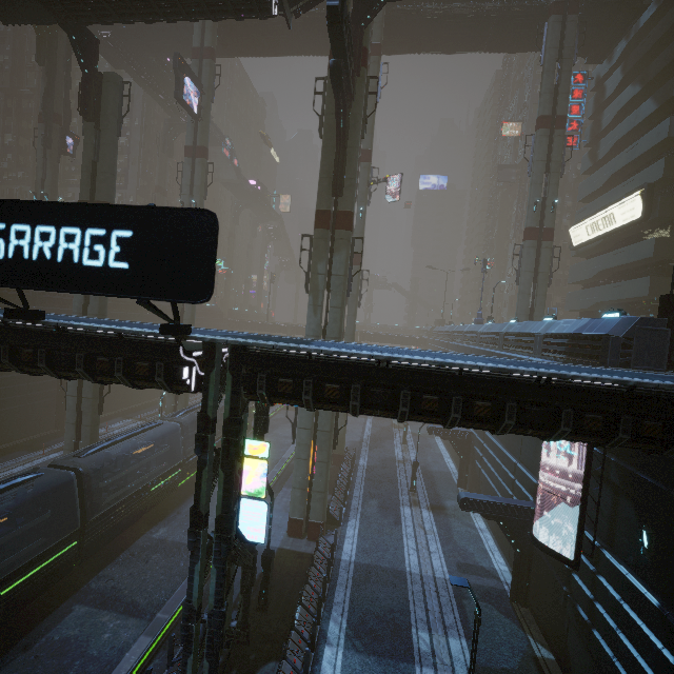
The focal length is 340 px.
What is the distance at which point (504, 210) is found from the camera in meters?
68.2

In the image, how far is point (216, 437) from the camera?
94.1 ft

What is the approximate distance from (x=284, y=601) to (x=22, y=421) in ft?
99.4

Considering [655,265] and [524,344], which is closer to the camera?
[524,344]

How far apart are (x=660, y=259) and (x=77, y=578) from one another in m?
43.6

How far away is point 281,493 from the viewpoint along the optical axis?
81.8ft

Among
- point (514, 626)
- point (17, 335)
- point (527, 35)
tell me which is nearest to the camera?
point (17, 335)

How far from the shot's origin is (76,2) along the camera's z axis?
17312 mm

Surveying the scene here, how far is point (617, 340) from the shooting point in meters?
12.8

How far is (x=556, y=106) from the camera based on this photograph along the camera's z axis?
2719 cm

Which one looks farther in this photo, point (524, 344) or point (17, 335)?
point (524, 344)

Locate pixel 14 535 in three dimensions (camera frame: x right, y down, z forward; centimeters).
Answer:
(-1271, 782, 1327)

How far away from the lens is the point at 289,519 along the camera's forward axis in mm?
19984

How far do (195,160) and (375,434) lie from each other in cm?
3477

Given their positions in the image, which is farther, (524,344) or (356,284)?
(356,284)

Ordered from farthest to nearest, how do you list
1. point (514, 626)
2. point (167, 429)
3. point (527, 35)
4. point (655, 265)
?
point (527, 35) > point (655, 265) > point (167, 429) > point (514, 626)

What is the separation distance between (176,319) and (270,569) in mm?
12116

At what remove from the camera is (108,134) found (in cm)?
2125

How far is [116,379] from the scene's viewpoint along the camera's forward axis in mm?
10547

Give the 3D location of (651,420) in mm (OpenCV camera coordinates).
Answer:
(7769, 2069, 8328)

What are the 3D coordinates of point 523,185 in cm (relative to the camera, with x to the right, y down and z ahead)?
(3117, -2520, 5619)

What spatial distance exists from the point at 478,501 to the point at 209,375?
1423 cm

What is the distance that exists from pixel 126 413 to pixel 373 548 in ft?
112
